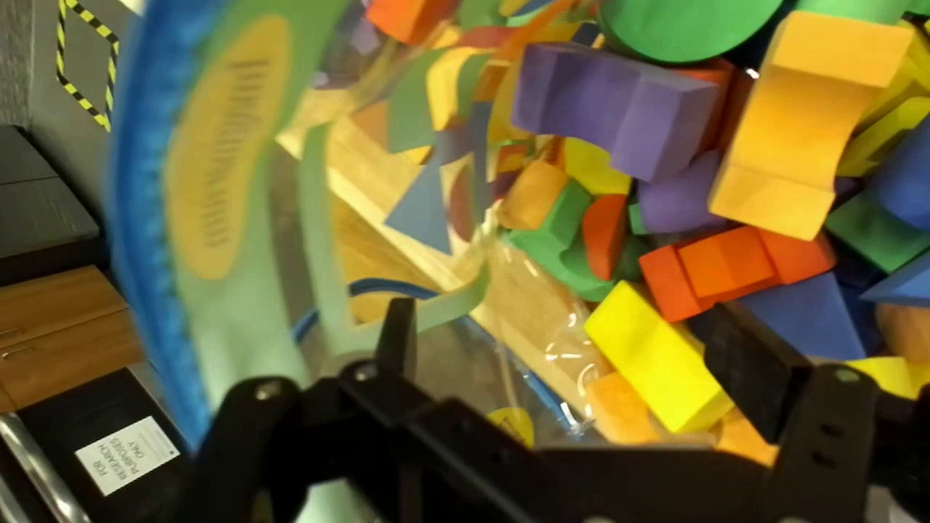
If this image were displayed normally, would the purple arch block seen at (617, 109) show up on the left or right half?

Right.

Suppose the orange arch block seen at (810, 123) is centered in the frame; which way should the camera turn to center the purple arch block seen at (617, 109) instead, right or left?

Left.

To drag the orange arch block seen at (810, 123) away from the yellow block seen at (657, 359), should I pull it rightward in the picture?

Yes.

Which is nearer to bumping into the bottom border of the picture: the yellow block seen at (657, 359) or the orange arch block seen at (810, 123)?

The yellow block.

